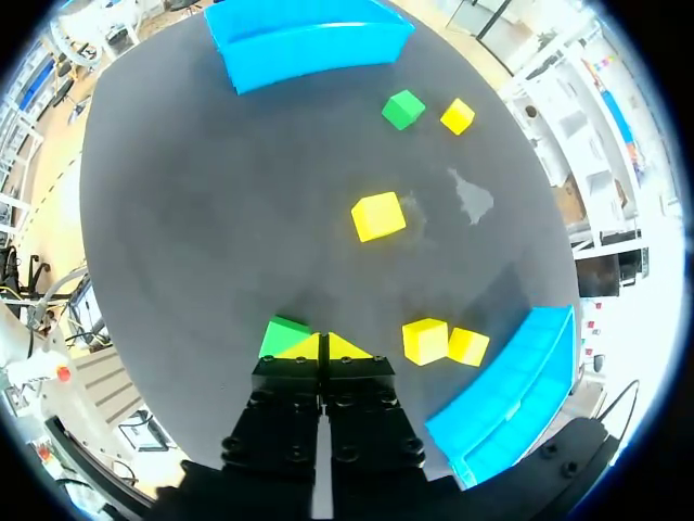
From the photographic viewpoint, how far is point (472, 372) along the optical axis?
7.68 inches

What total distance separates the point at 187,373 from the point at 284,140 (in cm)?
23.7

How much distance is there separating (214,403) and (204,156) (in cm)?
23.4

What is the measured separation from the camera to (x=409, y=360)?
18.5 cm

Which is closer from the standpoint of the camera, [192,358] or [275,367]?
[275,367]

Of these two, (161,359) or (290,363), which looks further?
(161,359)

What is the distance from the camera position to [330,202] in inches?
7.55

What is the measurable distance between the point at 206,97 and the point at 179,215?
145mm

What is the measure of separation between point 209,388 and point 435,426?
0.742ft

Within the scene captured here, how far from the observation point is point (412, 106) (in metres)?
0.19

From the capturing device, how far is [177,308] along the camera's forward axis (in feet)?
0.54

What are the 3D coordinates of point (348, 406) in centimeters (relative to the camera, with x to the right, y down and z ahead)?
(0.5, 5.2, 6.5)

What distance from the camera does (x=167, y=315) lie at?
16.2 centimetres

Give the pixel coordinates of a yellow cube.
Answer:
(378,215)

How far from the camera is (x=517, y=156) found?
237 mm

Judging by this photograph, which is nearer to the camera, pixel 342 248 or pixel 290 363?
pixel 290 363

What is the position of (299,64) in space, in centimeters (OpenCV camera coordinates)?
(-3.7, -20.6, 18.5)

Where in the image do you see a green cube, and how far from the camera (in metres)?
[283,335], 0.147 metres

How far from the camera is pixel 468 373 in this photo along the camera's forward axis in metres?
0.19
